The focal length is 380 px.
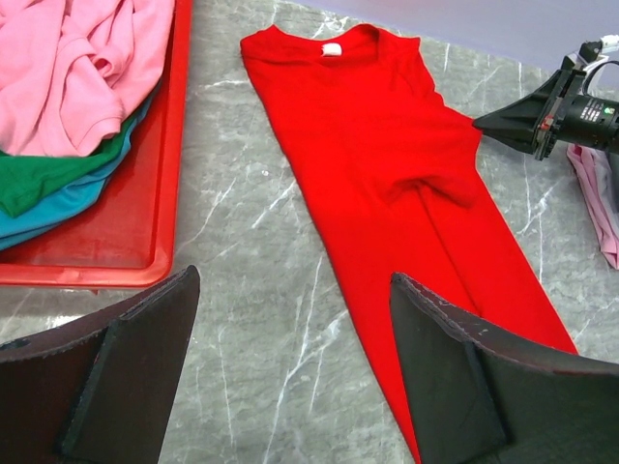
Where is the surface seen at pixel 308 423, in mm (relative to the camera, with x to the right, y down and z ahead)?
(0, 173, 343)

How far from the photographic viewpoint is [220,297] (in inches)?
14.01

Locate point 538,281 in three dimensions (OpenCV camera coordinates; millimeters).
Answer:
(294, 60, 479)

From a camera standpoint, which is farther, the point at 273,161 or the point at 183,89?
the point at 273,161

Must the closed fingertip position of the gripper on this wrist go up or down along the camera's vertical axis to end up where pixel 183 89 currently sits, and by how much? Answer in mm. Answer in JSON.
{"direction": "up", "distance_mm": 145}

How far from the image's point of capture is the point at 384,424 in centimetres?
36.5

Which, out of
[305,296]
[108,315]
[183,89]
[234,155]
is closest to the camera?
[108,315]

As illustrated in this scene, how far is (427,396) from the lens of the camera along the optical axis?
0.103 m

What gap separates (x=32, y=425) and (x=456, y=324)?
88mm

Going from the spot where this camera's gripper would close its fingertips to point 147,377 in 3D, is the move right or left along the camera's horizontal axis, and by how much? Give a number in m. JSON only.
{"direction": "left", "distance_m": 0.038}

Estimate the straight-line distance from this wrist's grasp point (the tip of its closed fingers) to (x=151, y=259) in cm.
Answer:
17.2

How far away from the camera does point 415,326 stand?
11.5 cm

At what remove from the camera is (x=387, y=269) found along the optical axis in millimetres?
416

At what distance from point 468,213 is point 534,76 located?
1.150 ft

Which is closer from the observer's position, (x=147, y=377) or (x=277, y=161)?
(x=147, y=377)

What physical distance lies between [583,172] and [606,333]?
24.5 cm

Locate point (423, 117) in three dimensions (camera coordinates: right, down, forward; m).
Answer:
(0.153, -0.156, 0.503)

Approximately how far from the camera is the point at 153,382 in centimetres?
10.7

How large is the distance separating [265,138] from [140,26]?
0.164 m

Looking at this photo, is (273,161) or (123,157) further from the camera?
(273,161)

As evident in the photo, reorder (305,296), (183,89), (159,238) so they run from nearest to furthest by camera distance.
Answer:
(159,238) → (183,89) → (305,296)

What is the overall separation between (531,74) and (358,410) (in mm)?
627

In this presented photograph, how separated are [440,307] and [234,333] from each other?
27.5cm

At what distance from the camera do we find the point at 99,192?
332 mm

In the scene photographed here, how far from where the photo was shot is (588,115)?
1.438 feet

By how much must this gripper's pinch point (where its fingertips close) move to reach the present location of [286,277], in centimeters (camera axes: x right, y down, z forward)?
(-1.6, 2.6, 23.4)

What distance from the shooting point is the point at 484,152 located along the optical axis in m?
0.541
